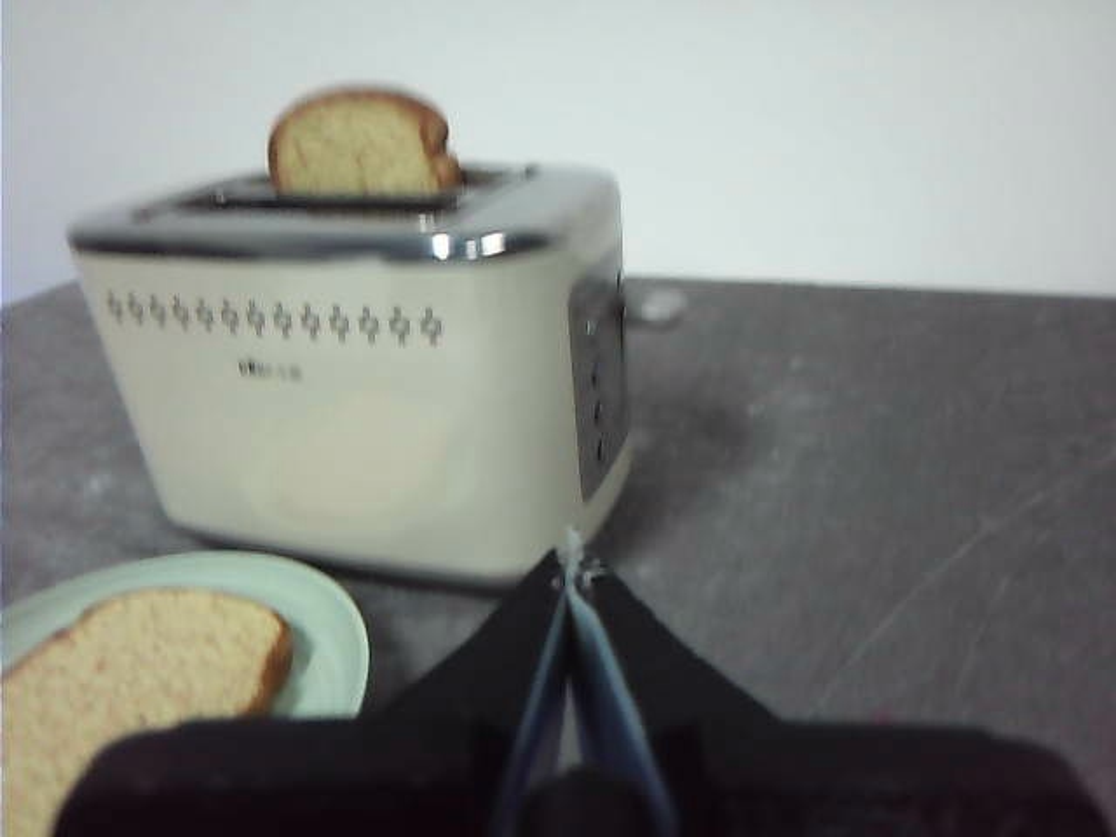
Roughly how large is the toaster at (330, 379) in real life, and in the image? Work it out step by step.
Real size: about 24.2 cm
Edge pixels: (119, 389), (624, 367)
Size in pixels = sqrt((624 - 119)^2 + (389 - 367)^2) = 505 px
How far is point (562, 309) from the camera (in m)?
0.318
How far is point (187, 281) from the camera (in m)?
0.327
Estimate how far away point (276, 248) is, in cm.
30.6
